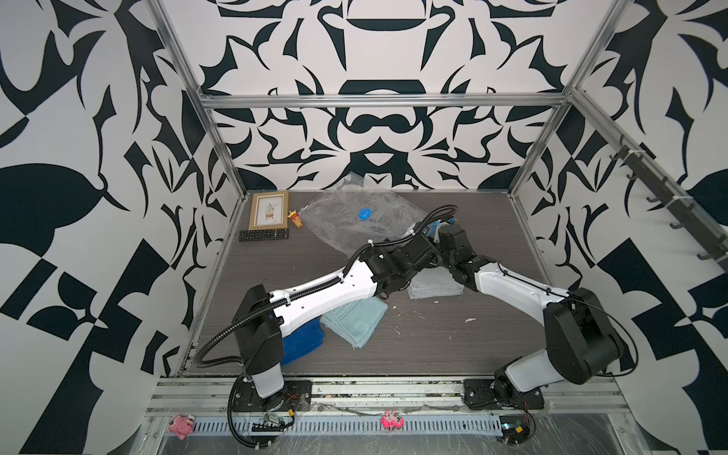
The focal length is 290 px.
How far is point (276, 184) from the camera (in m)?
1.24
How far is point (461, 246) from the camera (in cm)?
69.3
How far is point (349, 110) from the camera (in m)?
0.99
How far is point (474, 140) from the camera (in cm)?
108.6
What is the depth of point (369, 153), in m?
1.13
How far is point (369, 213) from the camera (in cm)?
97.7
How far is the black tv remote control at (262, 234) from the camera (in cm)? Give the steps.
Opposite edges: (237, 236), (288, 233)
Real span ≈ 18.2 cm
Apparent span = sqrt((288 - 237)^2 + (236 - 233)^2) = 51 px
Distance from the camera = focal length * real span / apparent span = 290 * 18.2 / 51 = 103.5 cm
